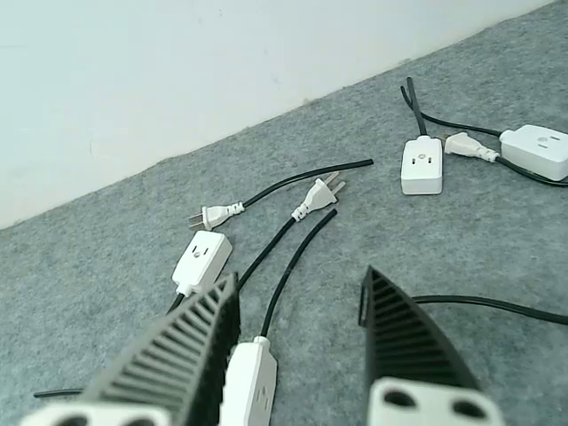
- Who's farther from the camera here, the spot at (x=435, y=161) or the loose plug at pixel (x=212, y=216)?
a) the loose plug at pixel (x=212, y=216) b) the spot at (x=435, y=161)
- a
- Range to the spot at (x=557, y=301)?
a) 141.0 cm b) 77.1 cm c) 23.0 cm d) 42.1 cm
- c
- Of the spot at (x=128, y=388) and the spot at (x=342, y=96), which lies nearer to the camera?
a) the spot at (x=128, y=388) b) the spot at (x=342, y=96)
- a
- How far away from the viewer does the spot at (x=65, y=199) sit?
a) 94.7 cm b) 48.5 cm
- b
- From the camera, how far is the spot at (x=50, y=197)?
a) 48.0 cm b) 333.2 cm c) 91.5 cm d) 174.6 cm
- a
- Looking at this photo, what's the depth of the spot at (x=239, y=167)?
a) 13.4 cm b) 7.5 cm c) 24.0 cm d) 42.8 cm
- d
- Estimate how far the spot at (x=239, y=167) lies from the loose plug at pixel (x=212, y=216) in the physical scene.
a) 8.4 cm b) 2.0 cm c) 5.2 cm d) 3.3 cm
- a
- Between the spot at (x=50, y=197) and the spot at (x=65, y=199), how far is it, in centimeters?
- 1.6 cm.
